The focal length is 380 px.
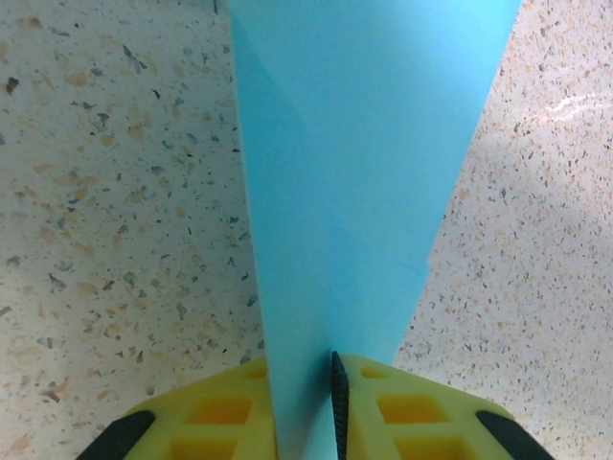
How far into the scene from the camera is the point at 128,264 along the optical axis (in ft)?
0.301

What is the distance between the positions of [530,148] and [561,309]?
8.5cm

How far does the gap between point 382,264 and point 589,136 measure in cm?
16.7

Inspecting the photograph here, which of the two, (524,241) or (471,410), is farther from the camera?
(524,241)

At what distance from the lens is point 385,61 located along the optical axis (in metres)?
0.115

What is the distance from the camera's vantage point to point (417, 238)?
0.132 m

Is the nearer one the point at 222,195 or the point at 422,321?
the point at 222,195

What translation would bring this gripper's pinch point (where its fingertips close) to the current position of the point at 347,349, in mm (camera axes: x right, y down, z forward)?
(10, -1, 15)

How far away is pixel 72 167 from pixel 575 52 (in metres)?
0.236

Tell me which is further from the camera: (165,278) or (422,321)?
(422,321)

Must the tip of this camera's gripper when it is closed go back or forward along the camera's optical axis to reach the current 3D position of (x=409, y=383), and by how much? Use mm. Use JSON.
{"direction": "back", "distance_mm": 21}

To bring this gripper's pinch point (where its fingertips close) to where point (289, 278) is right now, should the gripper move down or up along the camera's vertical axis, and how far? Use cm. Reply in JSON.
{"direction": "up", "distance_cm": 2.3}

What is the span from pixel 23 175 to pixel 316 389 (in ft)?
0.273

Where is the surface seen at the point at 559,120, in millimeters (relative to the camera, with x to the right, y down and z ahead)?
(127, -57, 188)

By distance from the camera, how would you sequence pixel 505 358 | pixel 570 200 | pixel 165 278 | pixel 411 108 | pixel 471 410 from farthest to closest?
pixel 570 200 > pixel 505 358 > pixel 411 108 > pixel 165 278 > pixel 471 410

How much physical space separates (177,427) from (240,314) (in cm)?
4.8

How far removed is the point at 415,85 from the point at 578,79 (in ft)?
0.434

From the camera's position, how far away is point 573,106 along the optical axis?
0.636 feet

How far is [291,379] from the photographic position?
85 mm

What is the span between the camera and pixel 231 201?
10.4 cm

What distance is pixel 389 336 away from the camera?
127mm

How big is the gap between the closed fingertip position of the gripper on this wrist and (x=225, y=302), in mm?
31

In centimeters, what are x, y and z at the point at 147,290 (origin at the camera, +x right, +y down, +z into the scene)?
(-4.0, 1.4, 9.4)

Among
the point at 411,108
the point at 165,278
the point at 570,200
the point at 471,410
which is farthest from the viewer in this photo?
the point at 570,200

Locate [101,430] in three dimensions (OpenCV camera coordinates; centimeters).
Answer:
(-5.0, 4.7, 8.9)

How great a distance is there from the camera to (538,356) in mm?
181

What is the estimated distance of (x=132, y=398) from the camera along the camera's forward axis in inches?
3.64
